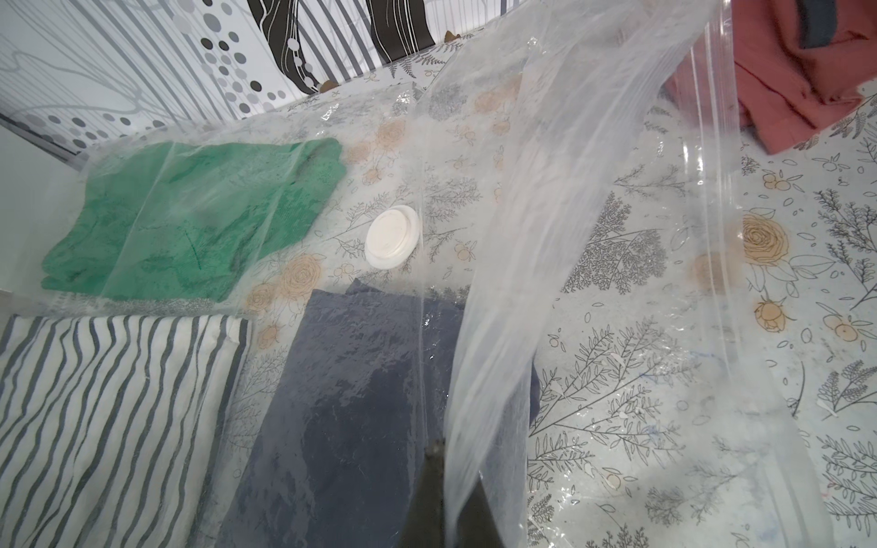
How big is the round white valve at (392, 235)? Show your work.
Physical span ≈ 6.5 cm
Edge pixels: (376, 268), (408, 205)
Span in pixels = sqrt((408 - 376)^2 + (268 - 205)^2) = 71 px
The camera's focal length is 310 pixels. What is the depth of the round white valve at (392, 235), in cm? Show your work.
Depth = focal length * physical span / span in pixels = 310 * 6.5 / 71 = 28.4 cm
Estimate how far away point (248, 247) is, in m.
0.290
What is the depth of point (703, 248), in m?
0.228
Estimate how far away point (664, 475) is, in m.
0.182
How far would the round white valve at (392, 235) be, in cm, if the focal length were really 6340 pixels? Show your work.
Depth = focal length * physical span / span in pixels = 6340 * 6.5 / 71 = 580.4 cm
